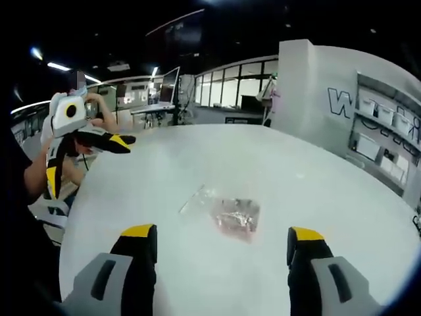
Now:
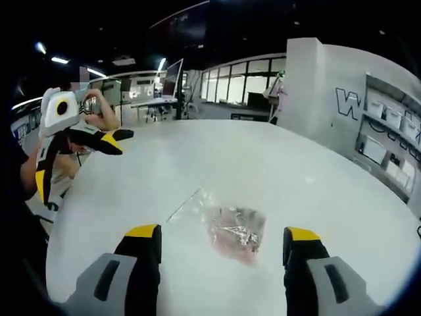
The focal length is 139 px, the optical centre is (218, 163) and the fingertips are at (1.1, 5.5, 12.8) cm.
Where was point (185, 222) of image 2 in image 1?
[194, 212]
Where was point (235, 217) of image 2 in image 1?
[235, 206]
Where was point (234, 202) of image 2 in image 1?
[234, 195]
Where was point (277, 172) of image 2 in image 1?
[270, 170]
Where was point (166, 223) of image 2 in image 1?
[177, 214]
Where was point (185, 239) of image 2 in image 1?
[195, 225]
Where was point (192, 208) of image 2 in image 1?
[199, 200]
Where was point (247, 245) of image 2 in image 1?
[246, 226]
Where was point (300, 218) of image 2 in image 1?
[297, 215]
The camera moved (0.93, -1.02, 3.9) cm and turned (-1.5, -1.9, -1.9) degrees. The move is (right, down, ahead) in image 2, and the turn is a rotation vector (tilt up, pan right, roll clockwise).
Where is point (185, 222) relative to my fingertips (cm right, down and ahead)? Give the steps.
In image 1: (194, 212)
Lens distortion: too large to triangulate
Estimated depth ≈ 17.5 cm
Right of the camera ≈ -4.6 cm
Down from the camera ≈ 8.1 cm
From the fingertips = (right, down, depth) - fingertips = (-4.6, 8.1, 17.5) - (1.1, 5.5, 12.8) = (-5.7, 2.6, 4.7) cm
Would closing now pinch that exact spot? no
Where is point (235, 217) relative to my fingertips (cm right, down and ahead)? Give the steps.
In image 1: (235, 206)
Lens distortion: too large to triangulate
Estimated depth ≈ 19.3 cm
Right of the camera ≈ 2.4 cm
Down from the camera ≈ 8.0 cm
From the fingertips = (right, down, depth) - fingertips = (2.4, 8.0, 19.3) - (1.1, 5.5, 12.8) = (1.3, 2.5, 6.5) cm
Would closing now pinch that exact spot? no
